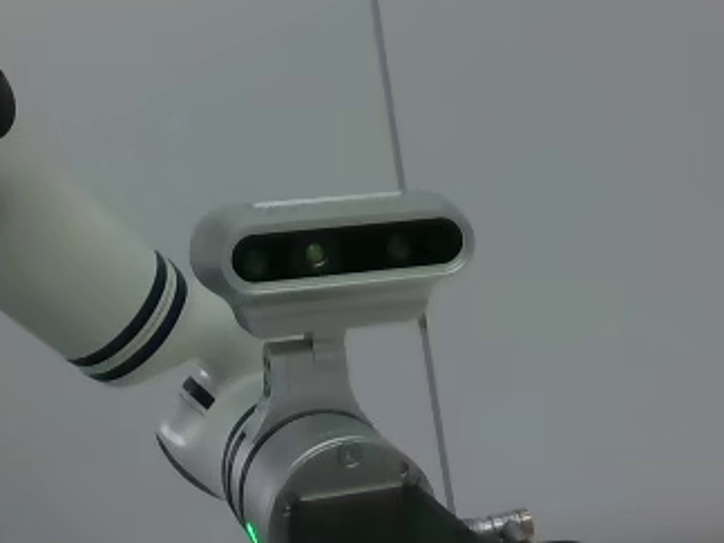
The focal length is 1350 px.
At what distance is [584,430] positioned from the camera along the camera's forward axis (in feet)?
2.798

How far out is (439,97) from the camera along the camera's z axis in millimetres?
826

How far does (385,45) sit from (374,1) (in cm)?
2.8

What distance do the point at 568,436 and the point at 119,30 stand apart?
0.374m

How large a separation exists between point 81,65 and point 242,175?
0.384ft

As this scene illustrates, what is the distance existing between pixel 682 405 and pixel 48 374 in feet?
1.284

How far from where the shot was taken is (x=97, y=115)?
81.5cm

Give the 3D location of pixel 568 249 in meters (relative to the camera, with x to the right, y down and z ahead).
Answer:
(0.128, -0.014, 0.840)

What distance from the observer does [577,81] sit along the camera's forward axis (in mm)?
829

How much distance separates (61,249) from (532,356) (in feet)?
1.378

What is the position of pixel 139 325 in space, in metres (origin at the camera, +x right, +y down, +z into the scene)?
(-0.085, 0.020, 0.517)

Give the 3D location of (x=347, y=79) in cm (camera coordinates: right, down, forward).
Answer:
(-0.9, -11.8, 82.1)

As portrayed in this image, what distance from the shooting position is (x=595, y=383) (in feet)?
2.788

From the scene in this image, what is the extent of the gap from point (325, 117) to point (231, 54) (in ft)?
0.224

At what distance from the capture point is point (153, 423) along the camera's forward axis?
82.6 cm

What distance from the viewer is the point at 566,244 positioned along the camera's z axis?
0.840 m

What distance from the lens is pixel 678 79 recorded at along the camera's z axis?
2.724 ft

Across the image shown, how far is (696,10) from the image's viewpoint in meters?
0.826
